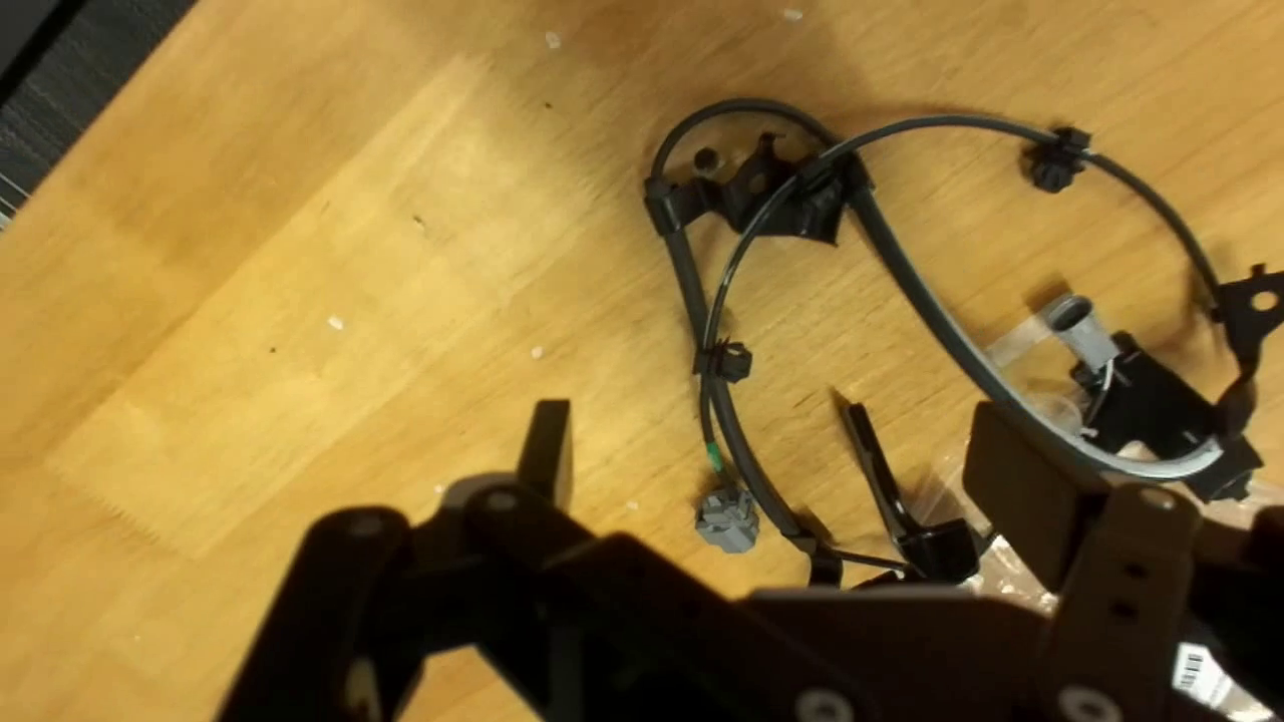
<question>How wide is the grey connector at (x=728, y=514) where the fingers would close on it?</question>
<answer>It measures about 3 centimeters.</answer>
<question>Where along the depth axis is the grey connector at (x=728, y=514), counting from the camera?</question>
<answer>The grey connector at (x=728, y=514) sits about 33 centimeters away.</answer>
